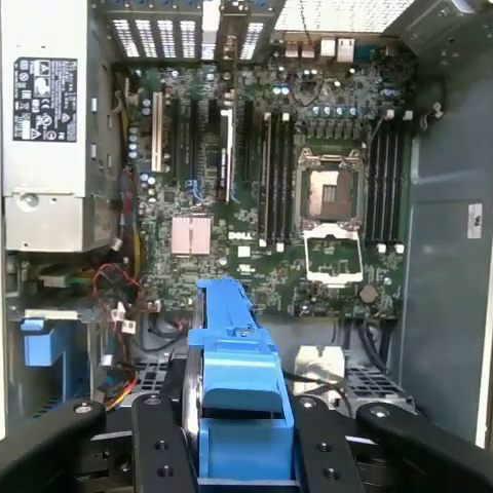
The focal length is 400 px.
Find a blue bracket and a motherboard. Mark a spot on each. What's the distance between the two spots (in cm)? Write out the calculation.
Blue bracket: pixel (247, 442), depth ~ 8.9 cm
Motherboard: pixel (269, 166), depth ~ 45.3 cm
Gap in the image plane ~ 15.5 cm
Depth gap = 45.3 - 8.9 = 36.4 cm
Total distance = sqrt(gap in the image plane**2 + depth gap**2) = sqrt(15.5**2 + 36.4**2) = 39.6 cm
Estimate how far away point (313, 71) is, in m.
0.43
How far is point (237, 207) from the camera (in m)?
0.46
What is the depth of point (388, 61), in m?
0.44
